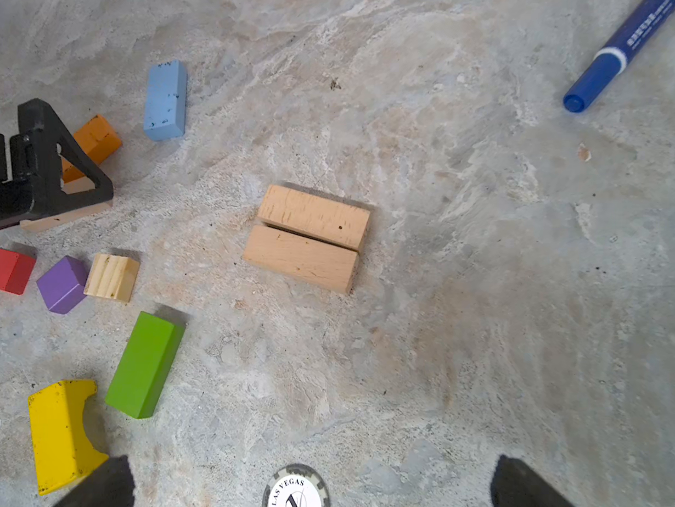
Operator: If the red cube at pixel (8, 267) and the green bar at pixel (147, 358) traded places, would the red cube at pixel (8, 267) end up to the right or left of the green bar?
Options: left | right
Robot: right
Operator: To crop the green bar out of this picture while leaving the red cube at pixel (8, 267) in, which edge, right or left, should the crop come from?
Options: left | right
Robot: right
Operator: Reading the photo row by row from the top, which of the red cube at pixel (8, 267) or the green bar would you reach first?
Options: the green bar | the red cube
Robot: the red cube
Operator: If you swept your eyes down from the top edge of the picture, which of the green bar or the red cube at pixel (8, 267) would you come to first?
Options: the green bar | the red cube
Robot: the red cube
